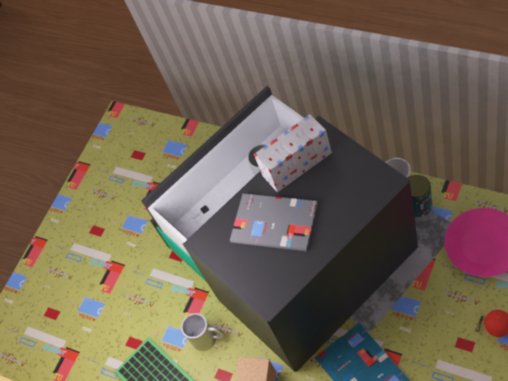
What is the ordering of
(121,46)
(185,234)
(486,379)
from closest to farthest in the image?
(486,379), (185,234), (121,46)

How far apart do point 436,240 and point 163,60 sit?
47.49 inches

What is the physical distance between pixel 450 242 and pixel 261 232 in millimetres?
561

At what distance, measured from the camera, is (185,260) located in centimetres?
236.1

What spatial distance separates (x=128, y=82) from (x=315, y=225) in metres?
1.935

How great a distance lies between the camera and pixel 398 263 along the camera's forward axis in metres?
2.234

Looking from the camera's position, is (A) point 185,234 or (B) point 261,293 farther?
(A) point 185,234

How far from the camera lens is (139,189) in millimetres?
2569

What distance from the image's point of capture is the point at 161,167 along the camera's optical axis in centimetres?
259.1

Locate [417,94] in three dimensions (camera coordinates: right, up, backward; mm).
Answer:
(484, 284, -2523)

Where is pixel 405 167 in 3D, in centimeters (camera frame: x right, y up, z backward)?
(41.4, 6.2, -232.8)

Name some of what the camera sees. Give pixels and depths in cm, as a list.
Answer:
- plate (479, 242): 223.3 cm
- box (293, 152): 197.3 cm

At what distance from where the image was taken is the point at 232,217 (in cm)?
203.9

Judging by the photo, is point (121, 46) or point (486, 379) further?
point (121, 46)

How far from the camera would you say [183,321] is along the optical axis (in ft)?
7.231

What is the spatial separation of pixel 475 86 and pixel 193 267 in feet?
3.063

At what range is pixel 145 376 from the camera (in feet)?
7.333

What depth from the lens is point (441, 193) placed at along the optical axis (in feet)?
7.663
